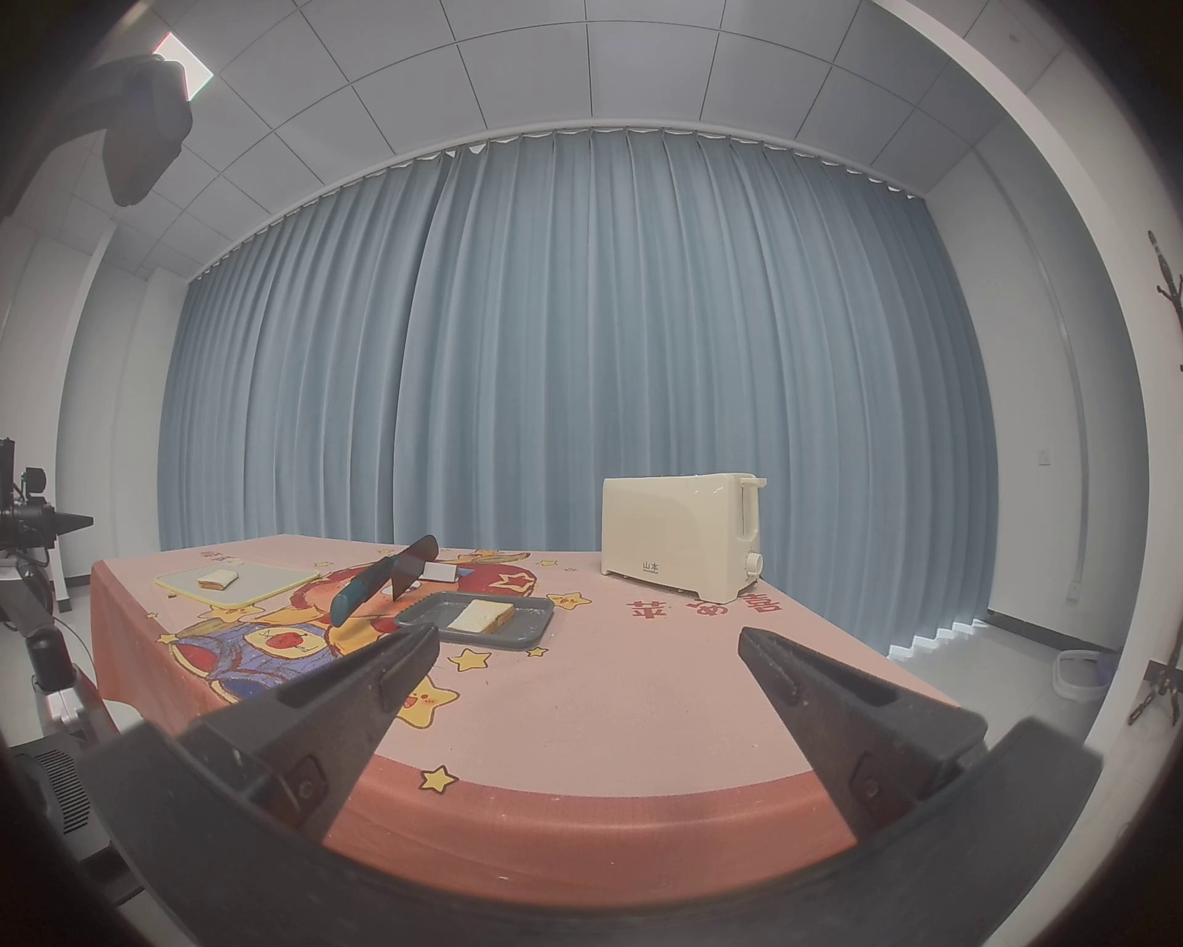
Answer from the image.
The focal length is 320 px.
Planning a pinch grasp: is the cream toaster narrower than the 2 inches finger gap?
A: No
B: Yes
A
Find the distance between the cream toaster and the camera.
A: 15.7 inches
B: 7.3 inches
A
